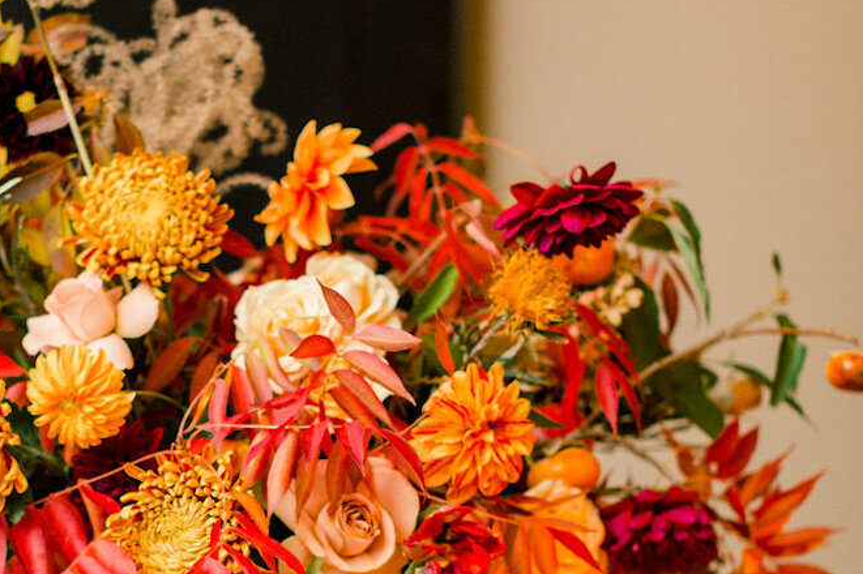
[request] Report the depth value at the burgundy dahlia near (569,211).
[reply] Its depth is about 110.9 cm.
[request] Which has the larger depth value, the floral arrangement or the yellow spider chrysanthemum near (175,530)?
[reply] The floral arrangement.
[request] How long is the burgundy dahlia near (569,211) physically?
[reply] I'd put the burgundy dahlia near (569,211) at 7.8 cm.
[request] How far does the floral arrangement near (195,362) sit from the yellow spider chrysanthemum near (175,530)?
[reply] About 20.0 cm apart.
